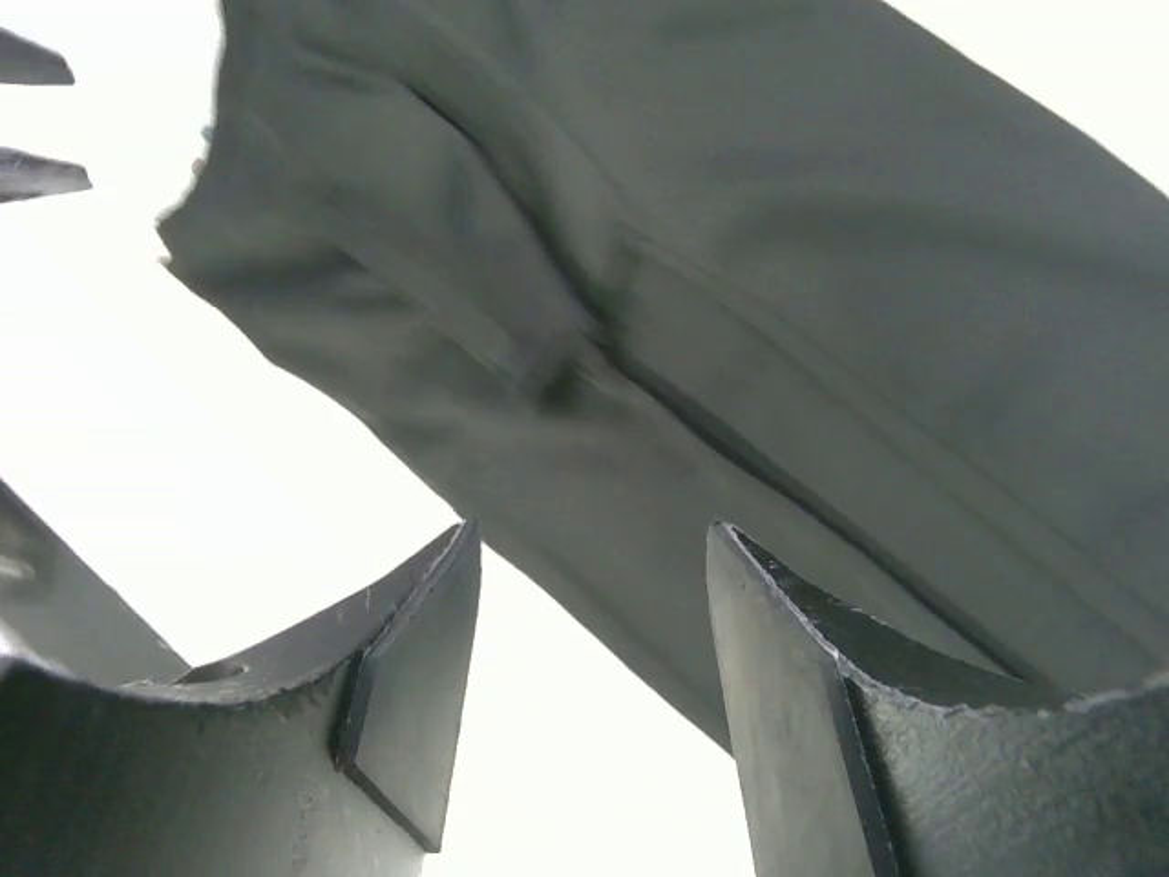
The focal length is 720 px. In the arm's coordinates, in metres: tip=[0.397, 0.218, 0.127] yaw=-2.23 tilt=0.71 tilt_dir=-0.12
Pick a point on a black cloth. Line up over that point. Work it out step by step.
Black cloth: pixel (654, 269)
Where the gripper would land: (732, 416)
Error right in the picture ≈ -0.029 m
Error up in the picture ≈ 0.049 m
Picture right, in the arm's axes = (cos(yaw), sin(yaw)) = (cos(-2.23), sin(-2.23)) = (-0.612, -0.790)
Picture up, in the arm's axes = (-sin(yaw), cos(yaw)) = (0.790, -0.612)
Move = error right · picture right + error up · picture up = -0.029 · (-0.612, -0.790) + 0.049 · (0.790, -0.612) = (0.056, -0.007) m
Target = tip + move = (0.397, 0.218) + (0.056, -0.007) = (0.453, 0.211) m
Length of the move = √(0.056² + (-0.007)²) = 0.056 m
Lined up already (within 0.02 m)? 0.056 ≥ 0.02, so no
